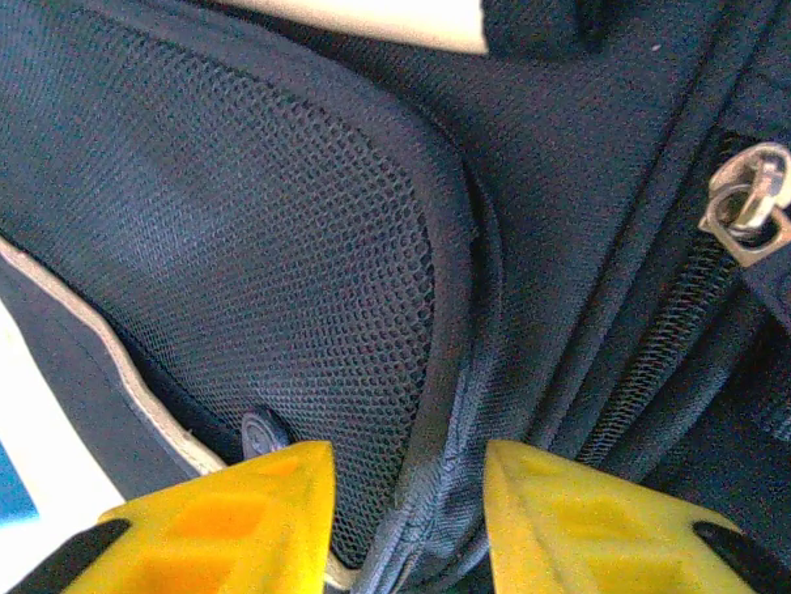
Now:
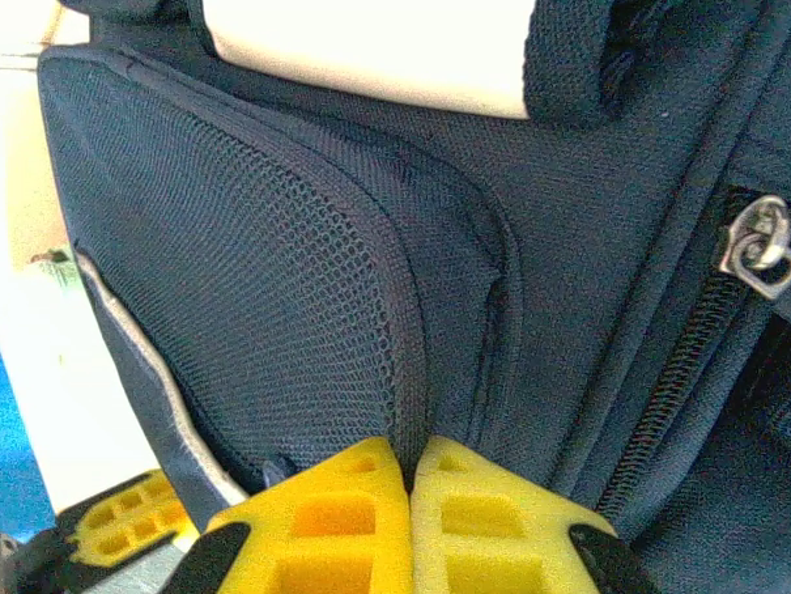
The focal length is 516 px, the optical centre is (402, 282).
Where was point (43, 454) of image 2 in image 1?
[10, 437]
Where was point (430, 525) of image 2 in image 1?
on the gripper
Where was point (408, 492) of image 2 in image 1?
on the gripper
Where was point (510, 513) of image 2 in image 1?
on the gripper
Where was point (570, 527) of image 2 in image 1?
on the gripper
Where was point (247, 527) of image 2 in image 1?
on the gripper
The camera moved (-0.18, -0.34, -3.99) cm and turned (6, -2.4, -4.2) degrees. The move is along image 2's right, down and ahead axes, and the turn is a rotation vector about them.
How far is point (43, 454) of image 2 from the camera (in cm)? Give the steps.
Same point in image 1: (10, 437)
Lens distortion: small
With the camera's turn undone = (10, 437) rotated by (-6, 2.4, 4.2) degrees = (18, 463)
Shift in x = 18 - 43 = -25 px
Pixels from centre = 18 - 402 = -384 px
Depth = (focal length * move right - pixels from centre * move ahead) / shift = (516 * (-0.18) - (-384) * (-3.99)) / (-25) = (-92.88 - 1532.16) / (-25) = -1625.04 / (-25) = 65.0 cm
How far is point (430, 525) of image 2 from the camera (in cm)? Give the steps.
Same point in image 1: it moves with the camera, so can't triangulate
Depth ~ 6.3 cm
